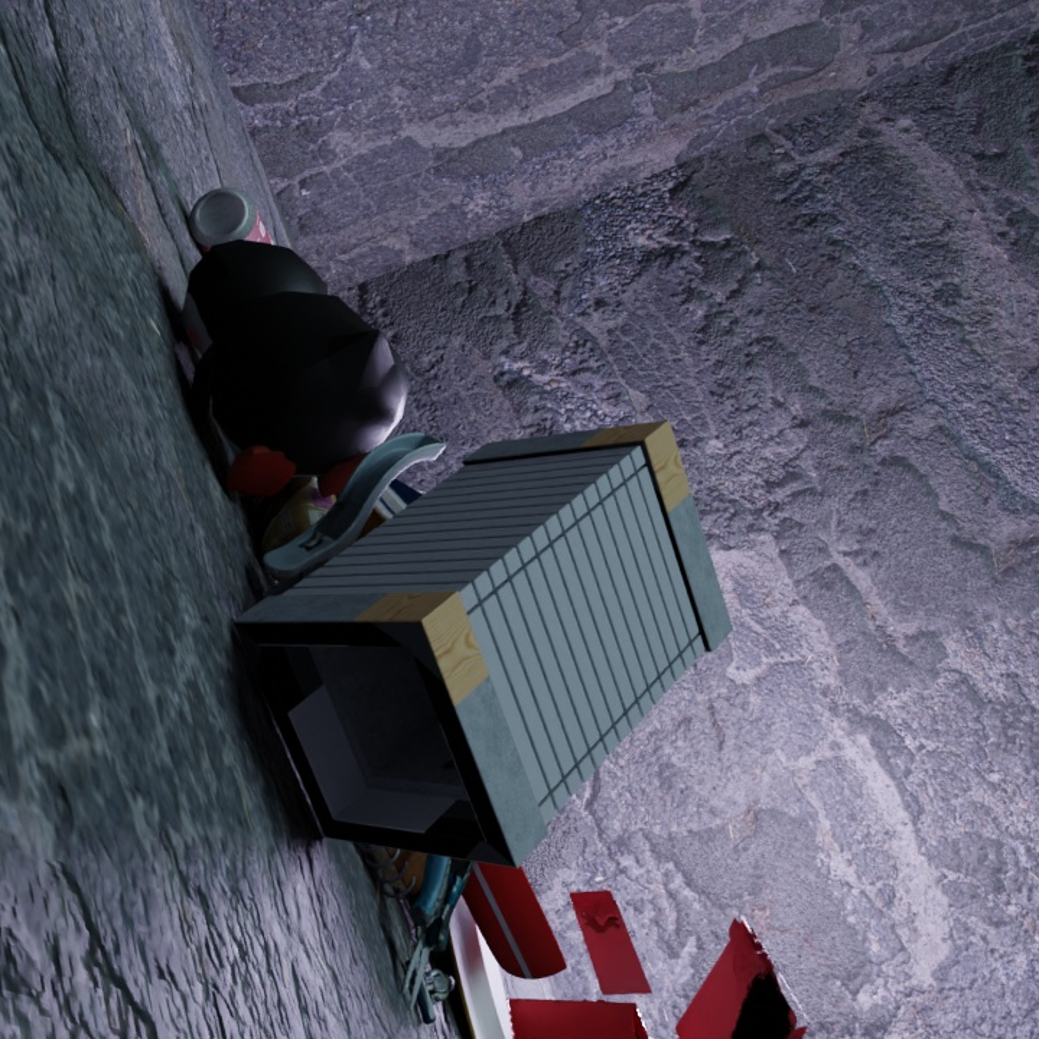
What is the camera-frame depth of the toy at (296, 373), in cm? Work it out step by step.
Edge pixels: (289, 249), (289, 474)
Actual size across the line of sight ≈ 15.4 cm
Size in the image = 474 - 249 = 225 px
Focal length ≈ 1320 px
Distance = focal length · actual size / size in the image = 1320 · 15.4 / 225 = 90.3 cm
